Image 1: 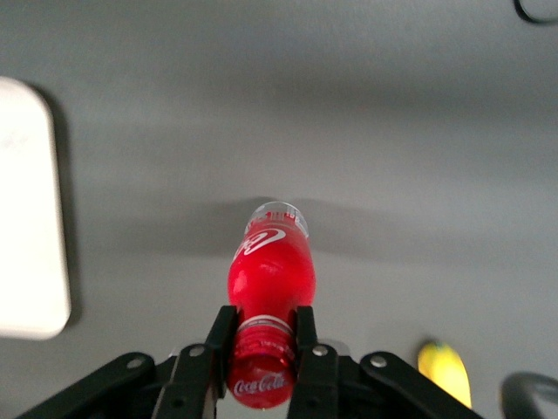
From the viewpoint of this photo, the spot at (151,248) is 34.9 centimeters away.
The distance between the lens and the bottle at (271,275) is 14.6 centimeters.
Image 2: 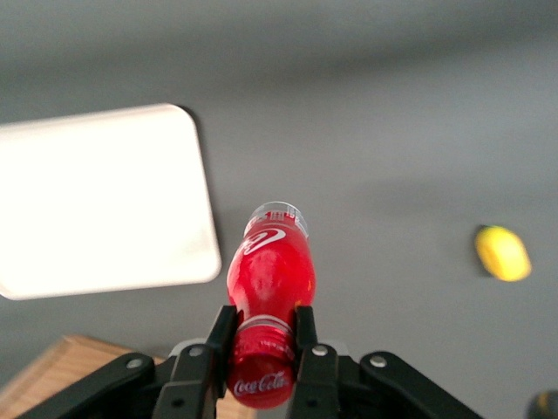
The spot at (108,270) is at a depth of 52.4 centimeters.
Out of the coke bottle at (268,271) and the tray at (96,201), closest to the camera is the coke bottle.
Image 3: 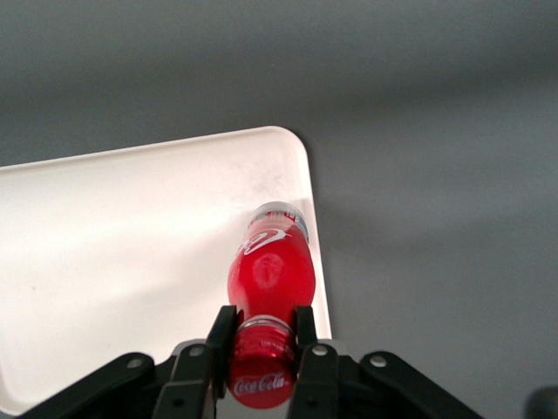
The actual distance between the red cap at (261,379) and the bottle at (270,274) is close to 4.8 centimeters.
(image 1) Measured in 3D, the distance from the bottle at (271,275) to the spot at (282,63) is 21.7 centimeters.
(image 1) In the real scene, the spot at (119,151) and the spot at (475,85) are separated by 33.4 centimeters, point to point.
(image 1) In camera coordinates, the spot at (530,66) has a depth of 29.6 centimeters.
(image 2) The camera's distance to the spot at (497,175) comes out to 47.3 centimeters.
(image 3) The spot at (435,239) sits 34.7 centimeters from the camera.
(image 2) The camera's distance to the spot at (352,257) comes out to 51.2 centimeters.
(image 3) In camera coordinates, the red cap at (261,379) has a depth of 11.4 centimeters.
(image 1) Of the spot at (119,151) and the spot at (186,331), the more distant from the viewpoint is the spot at (186,331).
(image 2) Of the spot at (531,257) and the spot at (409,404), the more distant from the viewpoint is the spot at (531,257).
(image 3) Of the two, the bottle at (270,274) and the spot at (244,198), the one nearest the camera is the bottle at (270,274).
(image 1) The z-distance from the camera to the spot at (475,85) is 30.1 centimeters.
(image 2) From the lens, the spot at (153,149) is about 47.4 centimeters away.
